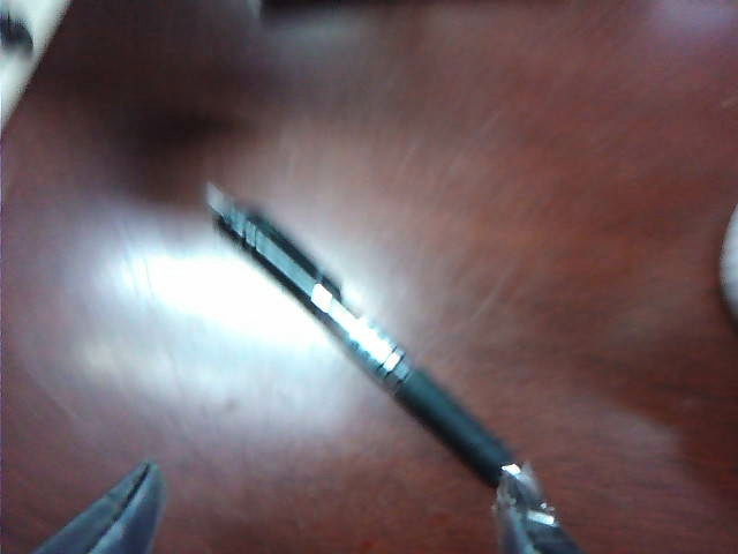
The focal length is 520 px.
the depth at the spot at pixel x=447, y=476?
0.162 m
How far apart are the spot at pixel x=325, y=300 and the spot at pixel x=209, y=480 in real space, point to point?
0.065 m
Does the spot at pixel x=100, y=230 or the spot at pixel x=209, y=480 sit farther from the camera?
the spot at pixel x=100, y=230
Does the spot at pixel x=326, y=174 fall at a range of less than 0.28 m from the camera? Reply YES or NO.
YES
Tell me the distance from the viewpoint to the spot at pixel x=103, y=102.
0.200 m
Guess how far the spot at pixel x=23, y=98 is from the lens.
0.198 m
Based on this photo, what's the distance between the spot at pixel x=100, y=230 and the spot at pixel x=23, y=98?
0.066 m
